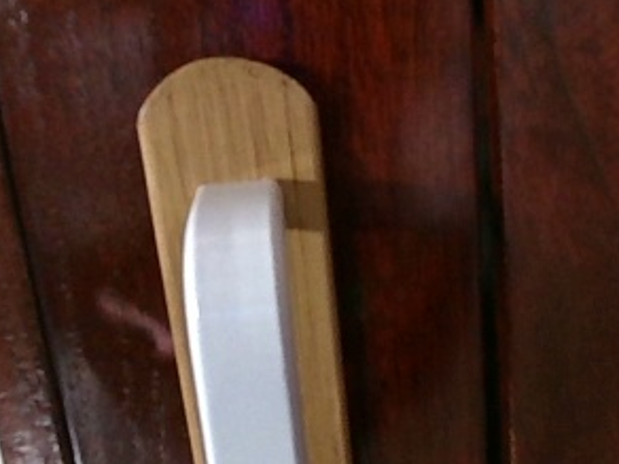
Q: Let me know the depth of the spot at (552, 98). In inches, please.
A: 5.2 in
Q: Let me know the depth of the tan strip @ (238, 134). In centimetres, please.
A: 13.3 cm
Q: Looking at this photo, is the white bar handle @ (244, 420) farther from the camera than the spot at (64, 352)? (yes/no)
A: no
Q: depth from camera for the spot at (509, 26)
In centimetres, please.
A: 12.9 cm
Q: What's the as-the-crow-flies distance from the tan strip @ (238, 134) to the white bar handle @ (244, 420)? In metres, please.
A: 0.045 m
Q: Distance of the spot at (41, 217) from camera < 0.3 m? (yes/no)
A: yes
